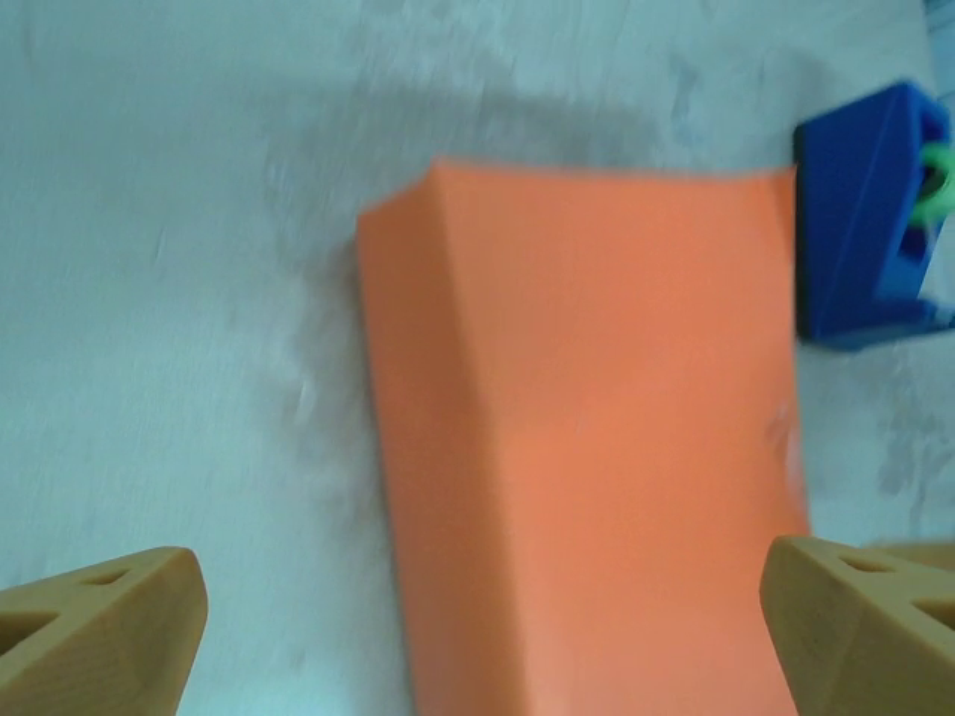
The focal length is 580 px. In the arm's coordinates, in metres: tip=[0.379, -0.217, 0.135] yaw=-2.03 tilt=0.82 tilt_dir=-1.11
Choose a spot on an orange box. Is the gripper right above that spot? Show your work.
Orange box: at (582, 328)
Going straight down, the gripper lands at: (280, 507)
Gap right in the image ~ 0.066 m
Gap up in the image ~ 0.055 m
Image right, in the arm's axes = (cos(yaw), sin(yaw)) = (cos(-2.03), sin(-2.03)) = (-0.443, -0.896)
Image up, in the arm's axes = (-sin(yaw), cos(yaw)) = (0.896, -0.443)
Move = gap right * image right + gap up * image up = 0.066 * (-0.443, -0.896) + 0.055 * (0.896, -0.443) = (0.020, -0.084) m
Target = tip + move = (0.379, -0.217) + (0.020, -0.084) = (0.399, -0.301) m
Distance to move = sqrt(0.020**2 + (-0.084)**2) = 0.086 m
Lined up (within 0.02 m)? 0.086 >= 0.02, so no
